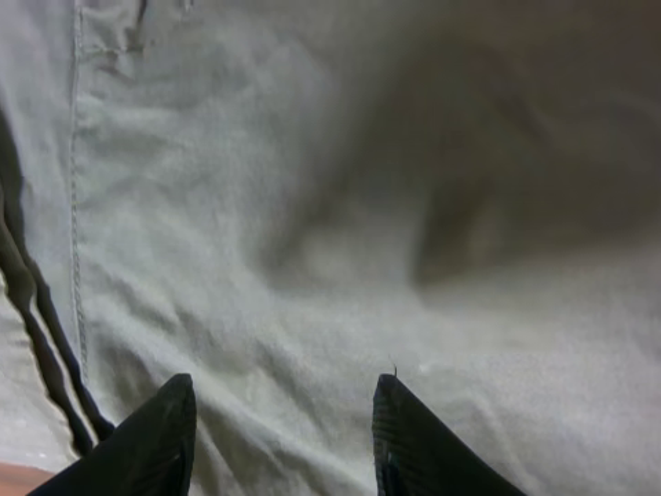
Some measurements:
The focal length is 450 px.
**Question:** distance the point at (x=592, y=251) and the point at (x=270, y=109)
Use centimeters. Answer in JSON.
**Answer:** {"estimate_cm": 10.0}

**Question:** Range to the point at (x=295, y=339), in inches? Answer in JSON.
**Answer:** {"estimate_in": 6.1}

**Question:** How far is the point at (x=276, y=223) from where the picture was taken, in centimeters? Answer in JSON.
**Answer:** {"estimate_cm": 14.1}

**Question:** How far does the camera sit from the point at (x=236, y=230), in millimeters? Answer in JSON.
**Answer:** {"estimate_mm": 144}

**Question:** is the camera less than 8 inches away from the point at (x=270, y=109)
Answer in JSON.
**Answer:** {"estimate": true}

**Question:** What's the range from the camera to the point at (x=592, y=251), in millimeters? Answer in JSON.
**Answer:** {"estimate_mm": 133}

